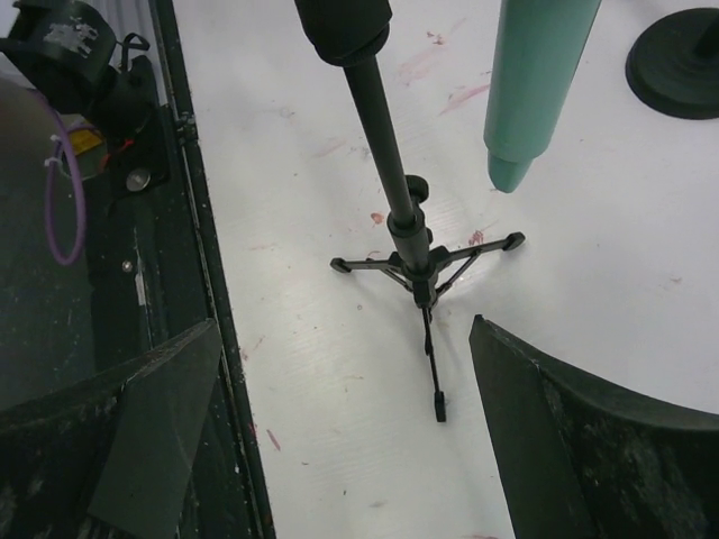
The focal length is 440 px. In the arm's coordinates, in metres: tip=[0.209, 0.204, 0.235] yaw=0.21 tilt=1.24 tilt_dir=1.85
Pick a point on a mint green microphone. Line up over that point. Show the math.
Mint green microphone: at (543, 34)
Going straight down, the gripper lands at: (414, 392)
Error right in the image ≈ 0.074 m
Error up in the image ≈ 0.095 m
Image right, in the arm's axes = (cos(yaw), sin(yaw)) = (cos(0.21), sin(0.21)) = (0.978, 0.208)
Image up, in the arm's axes = (-sin(yaw), cos(yaw)) = (-0.208, 0.978)
Move = error right * image right + error up * image up = 0.074 * (0.978, 0.208) + 0.095 * (-0.208, 0.978) = (0.053, 0.108) m
Target = tip + move = (0.209, 0.204) + (0.053, 0.108) = (0.262, 0.312) m
Length of the move = sqrt(0.053^2 + 0.108^2) = 0.120 m
Lined up before the move (within 0.02 m)? 0.120 >= 0.02, so no
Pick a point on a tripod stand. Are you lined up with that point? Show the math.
Tripod stand: at (348, 33)
Going straight down, the gripper lands at: (414, 392)
Error right in the image ≈ 0.018 m (measured parallel to the ground, though from here the point appears left of the landing spot)
Error up in the image ≈ 0.055 m
Image right, in the arm's axes = (cos(yaw), sin(yaw)) = (cos(0.21), sin(0.21)) = (0.978, 0.208)
Image up, in the arm's axes = (-sin(yaw), cos(yaw)) = (-0.208, 0.978)
Move = error right * image right + error up * image up = 0.018 * (0.978, 0.208) + 0.055 * (-0.208, 0.978) = (0.006, 0.058) m
Target = tip + move = (0.209, 0.204) + (0.006, 0.058) = (0.215, 0.262) m
Length of the move = sqrt(0.006^2 + 0.058^2) = 0.058 m
Lined up (within 0.02 m)? 0.058 >= 0.02, so no
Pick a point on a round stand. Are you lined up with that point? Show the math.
Round stand: at (672, 62)
Going straight down, the gripper lands at: (414, 392)
Error right in the image ≈ 0.240 m
Error up in the image ≈ 0.268 m
Image right, in the arm's axes = (cos(yaw), sin(yaw)) = (cos(0.21), sin(0.21)) = (0.978, 0.208)
Image up, in the arm's axes = (-sin(yaw), cos(yaw)) = (-0.208, 0.978)
Move = error right * image right + error up * image up = 0.240 * (0.978, 0.208) + 0.268 * (-0.208, 0.978) = (0.179, 0.312) m
Target = tip + move = (0.209, 0.204) + (0.179, 0.312) = (0.388, 0.516) m
Length of the move = sqrt(0.179^2 + 0.312^2) = 0.360 m
Lined up (within 0.02 m)? 0.360 >= 0.02, so no
